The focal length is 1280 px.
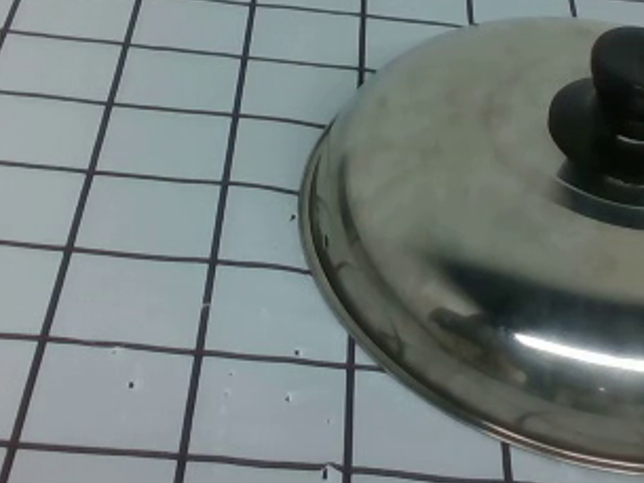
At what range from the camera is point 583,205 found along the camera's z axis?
1.303 feet

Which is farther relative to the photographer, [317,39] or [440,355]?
[317,39]

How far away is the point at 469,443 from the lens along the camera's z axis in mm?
383

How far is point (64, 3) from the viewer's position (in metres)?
0.521

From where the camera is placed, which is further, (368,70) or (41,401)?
(368,70)

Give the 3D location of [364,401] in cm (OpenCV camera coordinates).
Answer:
(1.3, 4.9, 39.0)

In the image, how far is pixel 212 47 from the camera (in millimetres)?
512

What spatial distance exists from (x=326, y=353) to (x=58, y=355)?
81mm

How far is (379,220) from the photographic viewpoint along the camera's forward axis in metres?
0.406

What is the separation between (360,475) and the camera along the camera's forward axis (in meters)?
0.370

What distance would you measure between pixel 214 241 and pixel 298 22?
0.139 m

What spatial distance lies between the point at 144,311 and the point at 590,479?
0.476 feet

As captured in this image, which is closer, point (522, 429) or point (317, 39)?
point (522, 429)

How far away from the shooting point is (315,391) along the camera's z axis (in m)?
0.391

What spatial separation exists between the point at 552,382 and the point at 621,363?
0.021 m

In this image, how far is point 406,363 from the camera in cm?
39.5

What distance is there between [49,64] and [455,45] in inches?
6.05

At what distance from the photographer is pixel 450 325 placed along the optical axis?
0.385m

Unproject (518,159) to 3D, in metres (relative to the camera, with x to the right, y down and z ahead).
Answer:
(0.063, -0.027, 0.410)

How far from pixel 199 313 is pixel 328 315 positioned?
41 mm

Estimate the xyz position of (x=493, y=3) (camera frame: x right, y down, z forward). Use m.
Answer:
(0.076, -0.106, 0.563)
